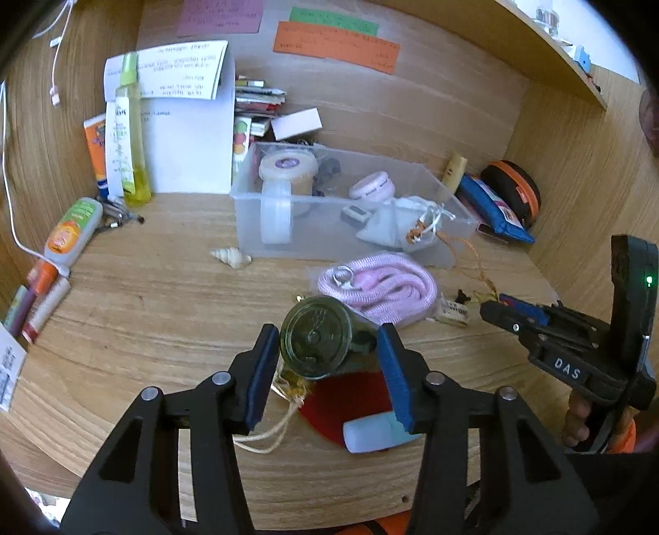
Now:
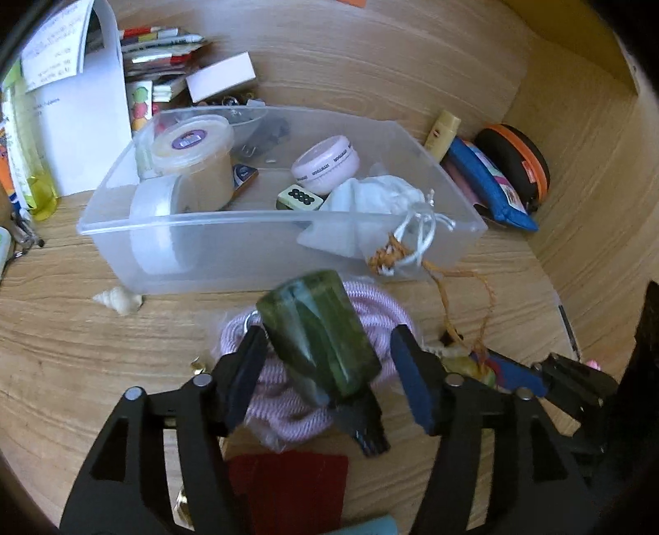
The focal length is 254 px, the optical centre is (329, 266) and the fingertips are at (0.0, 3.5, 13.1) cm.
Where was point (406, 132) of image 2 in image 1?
[428, 171]
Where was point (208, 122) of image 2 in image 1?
[298, 154]
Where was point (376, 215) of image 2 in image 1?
[408, 209]
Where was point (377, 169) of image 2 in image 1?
[407, 195]
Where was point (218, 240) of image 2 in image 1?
[307, 228]
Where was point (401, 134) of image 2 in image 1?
[424, 172]
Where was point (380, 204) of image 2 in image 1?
[410, 210]
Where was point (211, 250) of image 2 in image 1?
[302, 233]
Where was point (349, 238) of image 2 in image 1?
[391, 229]
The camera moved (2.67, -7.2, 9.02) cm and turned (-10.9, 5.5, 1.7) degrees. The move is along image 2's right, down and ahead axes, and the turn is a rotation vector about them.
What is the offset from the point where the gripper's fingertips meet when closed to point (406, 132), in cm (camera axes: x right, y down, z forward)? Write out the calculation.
Match in image 1: (428, 171)
Lens distortion: too large to triangulate
Estimated depth ≈ 23.1 cm
Right of the camera ≈ 8.1 cm
Down from the camera ≈ -14.1 cm
From the fingertips = (right, down, depth) - fingertips = (8.1, -14.1, 23.1) - (0.0, 3.5, 13.1) = (8.1, -17.6, 10.0) cm
Between the fingers? no
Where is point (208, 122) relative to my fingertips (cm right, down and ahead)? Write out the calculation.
Match in image 1: (298, 154)
Lens distortion: too large to triangulate
Estimated depth ≈ 16.3 cm
Right of the camera ≈ -9.7 cm
Down from the camera ≈ -11.6 cm
From the fingertips = (right, down, depth) - fingertips = (-9.7, -11.6, 16.3) - (0.0, 3.5, 13.1) = (-9.7, -15.1, 3.2) cm
Between the fingers? no
